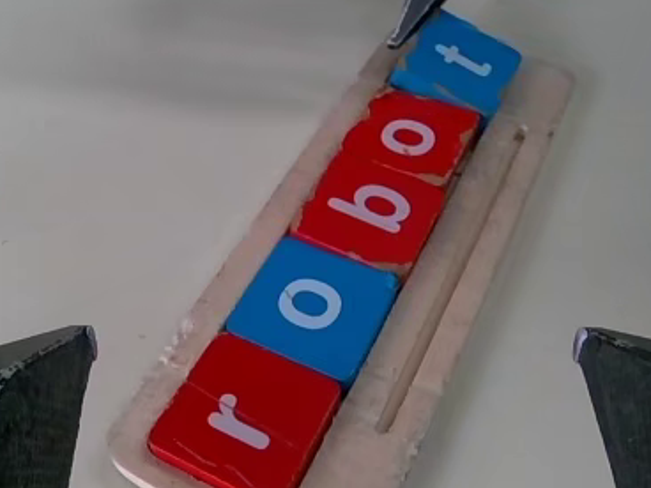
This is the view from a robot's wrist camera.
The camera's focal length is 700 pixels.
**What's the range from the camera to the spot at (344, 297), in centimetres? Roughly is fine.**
16 centimetres

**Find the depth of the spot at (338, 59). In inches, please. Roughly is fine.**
9 inches

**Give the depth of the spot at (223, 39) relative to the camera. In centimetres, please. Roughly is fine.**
23 centimetres

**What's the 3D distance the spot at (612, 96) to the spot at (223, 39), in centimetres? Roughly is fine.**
12 centimetres

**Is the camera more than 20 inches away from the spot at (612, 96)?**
no

